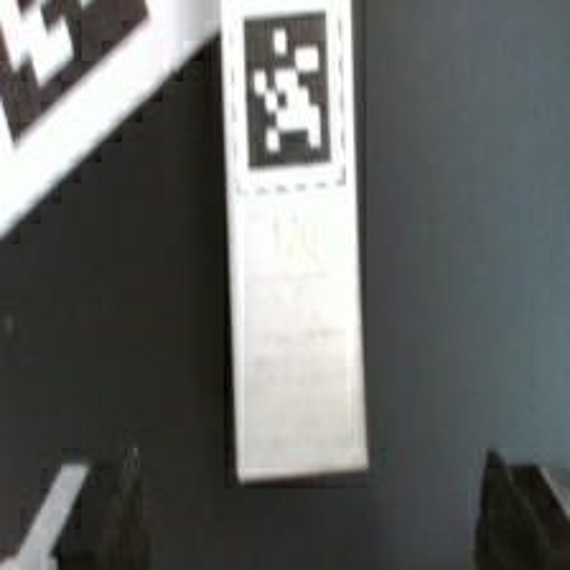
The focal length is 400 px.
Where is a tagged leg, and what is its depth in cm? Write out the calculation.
Location: (301, 281)
Edge pixels: (230, 242), (357, 237)
Size in pixels = sqrt((357 - 230)^2 + (242 - 237)^2) = 127 px
True size ≈ 3.0 cm
Depth = focal length * true size / size in pixels = 400 * 3.0 / 127 = 9.4 cm
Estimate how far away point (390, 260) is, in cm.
12.4
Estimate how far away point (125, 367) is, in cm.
12.5
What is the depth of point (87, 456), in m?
0.125
